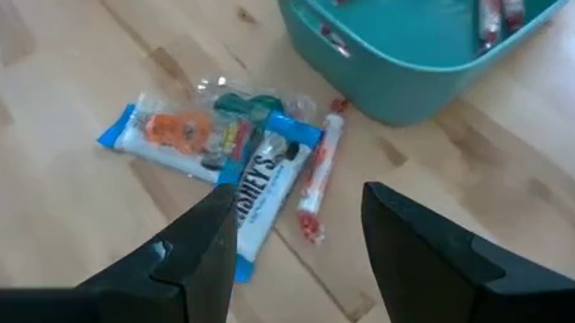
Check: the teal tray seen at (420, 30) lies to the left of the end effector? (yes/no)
no
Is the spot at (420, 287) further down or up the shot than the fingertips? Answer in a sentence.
The spot at (420, 287) is further down in the shot.
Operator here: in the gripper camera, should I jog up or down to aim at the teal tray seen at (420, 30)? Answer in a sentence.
Go up to aim at the teal tray seen at (420, 30).
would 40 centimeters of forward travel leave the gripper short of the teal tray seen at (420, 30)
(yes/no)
no
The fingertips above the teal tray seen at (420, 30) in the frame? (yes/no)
No.
